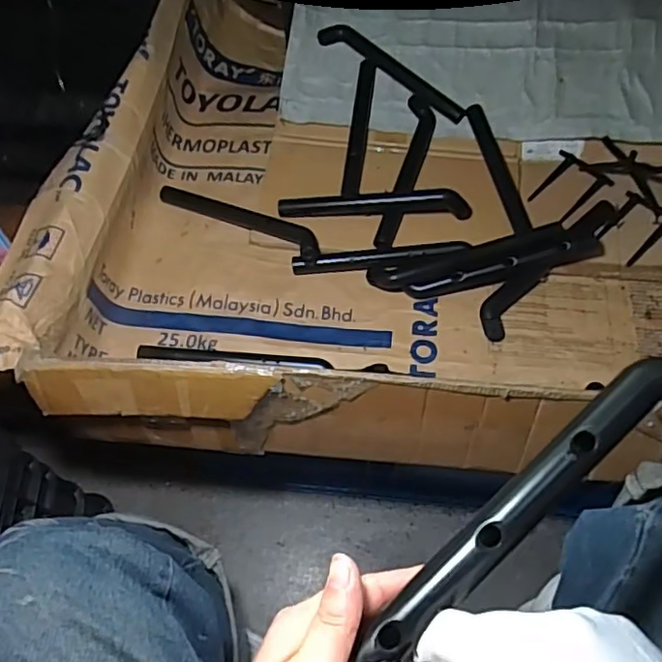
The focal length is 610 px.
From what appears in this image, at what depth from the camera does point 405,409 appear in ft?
1.983

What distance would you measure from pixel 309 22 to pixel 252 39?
0.163 m

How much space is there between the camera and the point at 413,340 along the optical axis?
741 millimetres

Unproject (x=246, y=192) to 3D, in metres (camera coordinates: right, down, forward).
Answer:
(-0.115, -0.189, 0.834)

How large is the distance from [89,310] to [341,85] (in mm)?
462

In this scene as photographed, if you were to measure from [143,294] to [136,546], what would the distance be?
36.8 centimetres

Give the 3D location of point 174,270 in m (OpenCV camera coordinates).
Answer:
(-0.200, -0.077, 0.782)

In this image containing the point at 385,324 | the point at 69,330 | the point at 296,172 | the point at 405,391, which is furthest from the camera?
the point at 296,172

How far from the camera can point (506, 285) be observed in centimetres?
73.7

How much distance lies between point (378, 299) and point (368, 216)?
11.2 centimetres

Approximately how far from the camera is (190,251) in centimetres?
79.4

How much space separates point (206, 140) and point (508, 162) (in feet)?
1.398

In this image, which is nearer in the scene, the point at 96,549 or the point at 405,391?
the point at 96,549

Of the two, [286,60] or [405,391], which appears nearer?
[405,391]

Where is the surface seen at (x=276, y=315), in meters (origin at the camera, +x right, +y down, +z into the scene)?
(-0.068, -0.020, 0.760)

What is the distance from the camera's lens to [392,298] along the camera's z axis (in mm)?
763

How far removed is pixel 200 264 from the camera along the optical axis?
0.789m

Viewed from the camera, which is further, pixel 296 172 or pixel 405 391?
pixel 296 172

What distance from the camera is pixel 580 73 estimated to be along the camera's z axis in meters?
0.828

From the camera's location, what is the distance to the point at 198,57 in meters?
0.922

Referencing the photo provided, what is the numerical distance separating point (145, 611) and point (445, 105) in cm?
71.4

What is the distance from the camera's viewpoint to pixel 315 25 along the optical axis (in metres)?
0.878

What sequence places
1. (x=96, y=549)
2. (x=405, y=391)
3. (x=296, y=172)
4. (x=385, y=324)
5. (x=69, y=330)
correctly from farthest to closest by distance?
(x=296, y=172), (x=385, y=324), (x=69, y=330), (x=405, y=391), (x=96, y=549)
